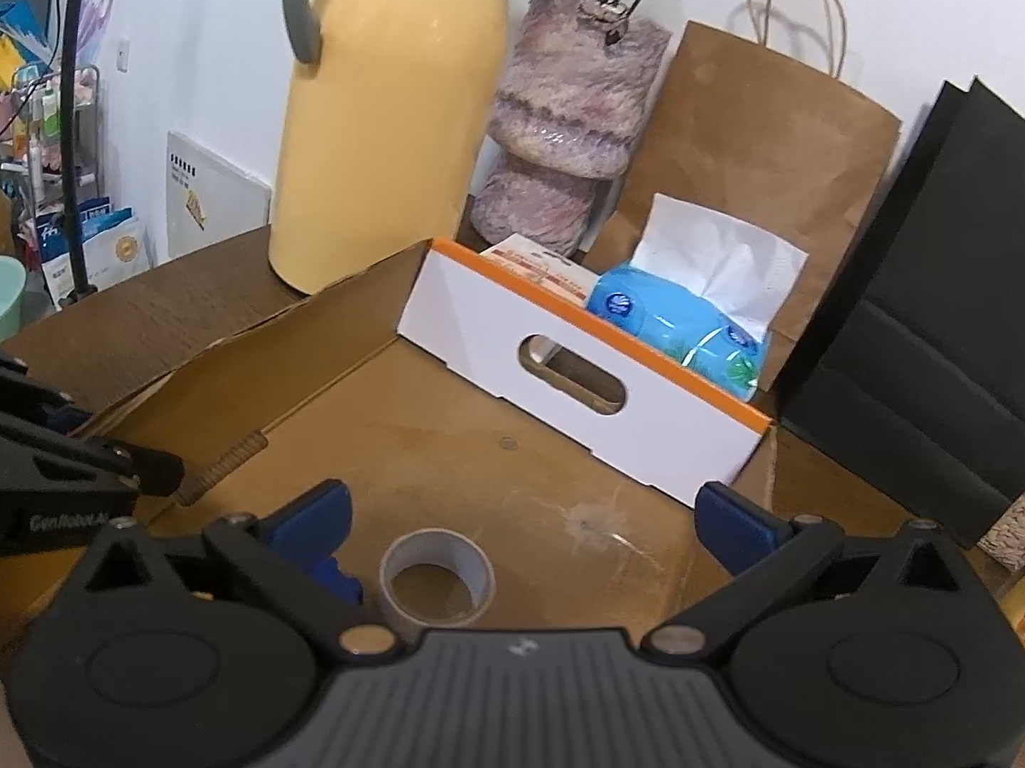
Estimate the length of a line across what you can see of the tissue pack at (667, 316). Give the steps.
Real size ≈ 13.1 cm
Edge pixels: (600, 277), (759, 370)
Apparent size = √((759 - 600)² + (370 - 277)²) = 184 px
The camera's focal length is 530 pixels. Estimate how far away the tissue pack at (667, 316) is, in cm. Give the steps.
Depth = focal length · real size / apparent size = 530 · 13.1 / 184 = 37.7 cm
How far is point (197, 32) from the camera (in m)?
0.75
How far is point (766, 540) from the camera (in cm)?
9.3
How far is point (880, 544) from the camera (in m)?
0.07
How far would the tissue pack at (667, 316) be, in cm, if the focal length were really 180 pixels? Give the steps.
Depth = focal length · real size / apparent size = 180 · 13.1 / 184 = 12.8 cm
